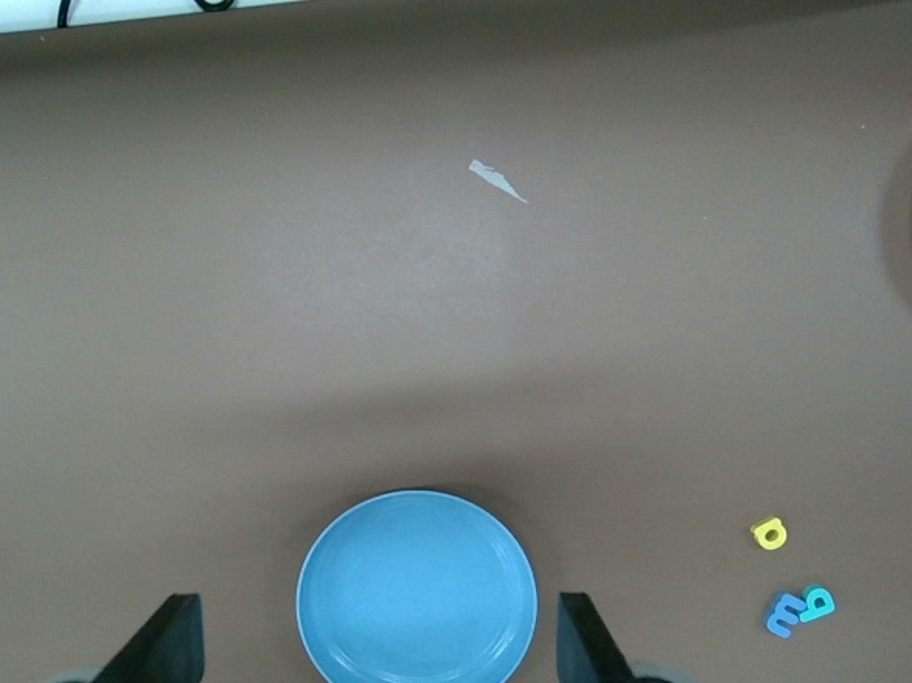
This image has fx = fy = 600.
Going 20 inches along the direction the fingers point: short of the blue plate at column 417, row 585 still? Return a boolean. false
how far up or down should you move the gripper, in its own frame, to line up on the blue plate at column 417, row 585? 5.7 inches down
